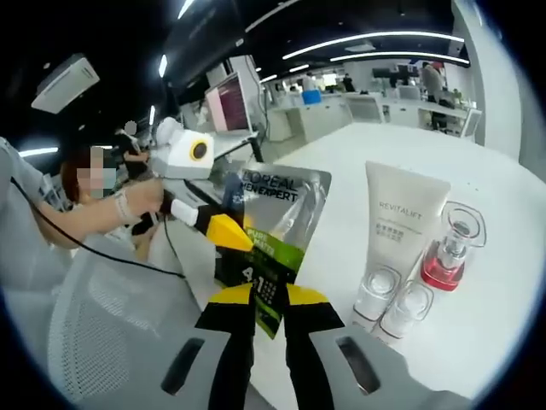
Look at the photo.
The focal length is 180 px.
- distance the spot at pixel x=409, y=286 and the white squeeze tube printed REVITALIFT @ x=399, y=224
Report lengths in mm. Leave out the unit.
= 46
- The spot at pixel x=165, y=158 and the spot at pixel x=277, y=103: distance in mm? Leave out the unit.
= 3823
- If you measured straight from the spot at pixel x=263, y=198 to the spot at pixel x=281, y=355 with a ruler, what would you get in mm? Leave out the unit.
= 191
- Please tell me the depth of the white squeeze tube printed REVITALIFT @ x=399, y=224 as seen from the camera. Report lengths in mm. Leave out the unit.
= 100
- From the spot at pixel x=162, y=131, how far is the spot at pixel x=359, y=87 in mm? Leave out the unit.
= 5274
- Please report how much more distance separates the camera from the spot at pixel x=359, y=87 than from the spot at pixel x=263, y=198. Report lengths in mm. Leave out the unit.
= 3480
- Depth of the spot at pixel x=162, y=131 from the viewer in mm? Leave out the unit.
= 184
